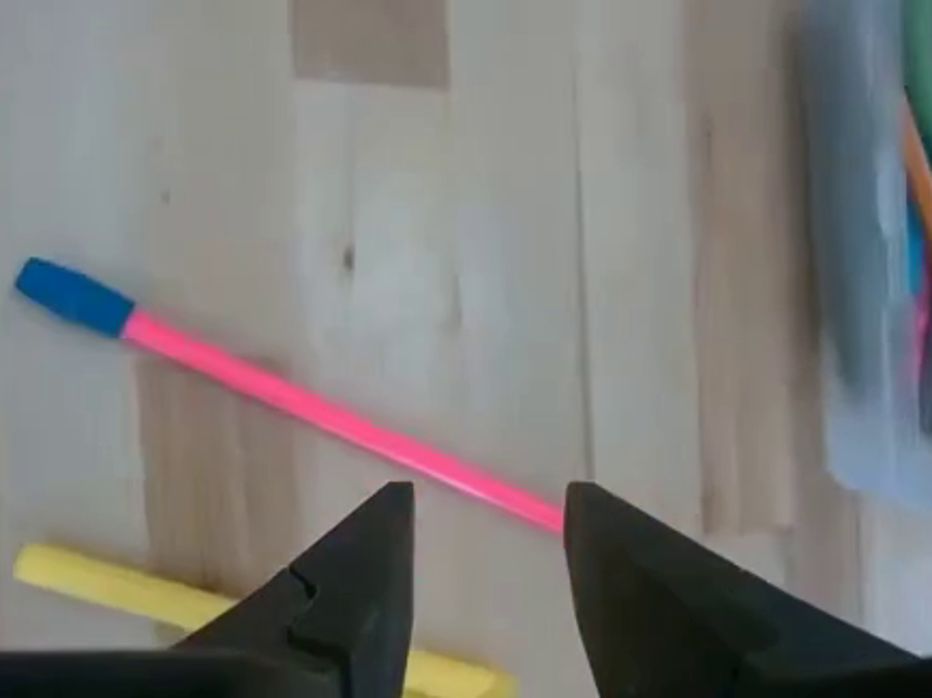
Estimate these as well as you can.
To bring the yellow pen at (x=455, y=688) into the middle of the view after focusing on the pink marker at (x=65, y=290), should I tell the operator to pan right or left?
right
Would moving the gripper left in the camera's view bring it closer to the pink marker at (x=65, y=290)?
yes
